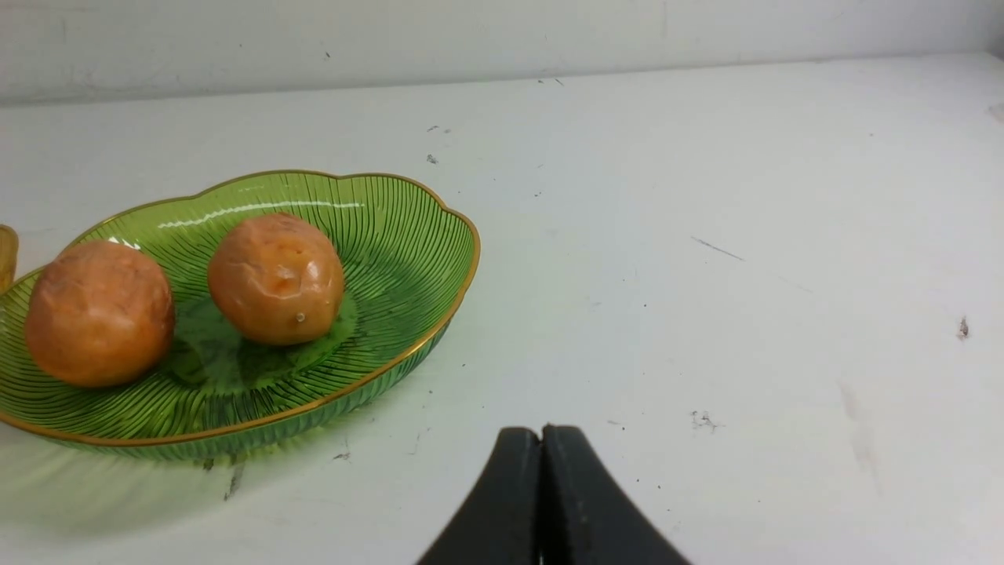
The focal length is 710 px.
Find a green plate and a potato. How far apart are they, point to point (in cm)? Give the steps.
Green plate: at (235, 393), depth: about 35.7 cm
Potato: at (277, 277), depth: about 35.1 cm
Gap across the image: about 6.2 cm
Depth gap = 35.7 - 35.1 = 0.6 cm
Total distance = sqrt(gap across the image^2 + depth gap^2) = sqrt(6.2^2 + 0.6^2) = 6.2 cm
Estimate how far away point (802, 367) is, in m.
0.354
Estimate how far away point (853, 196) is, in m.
0.499
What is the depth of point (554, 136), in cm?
61.9
